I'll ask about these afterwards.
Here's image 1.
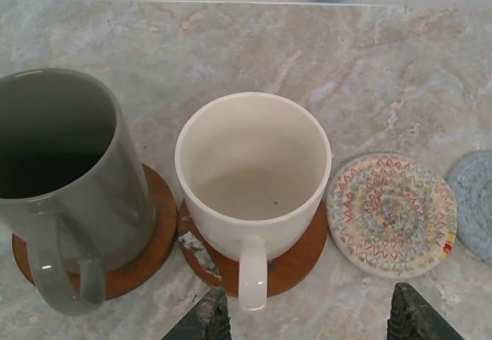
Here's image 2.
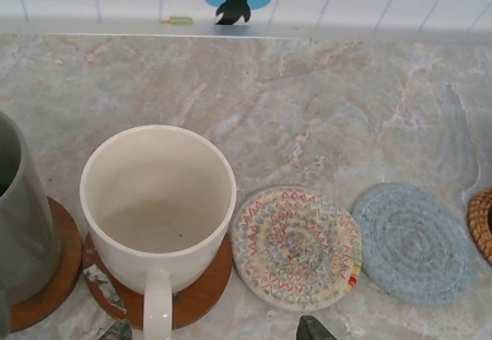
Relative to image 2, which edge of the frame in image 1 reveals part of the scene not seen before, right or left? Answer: left
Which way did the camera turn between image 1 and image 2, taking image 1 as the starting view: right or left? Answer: right
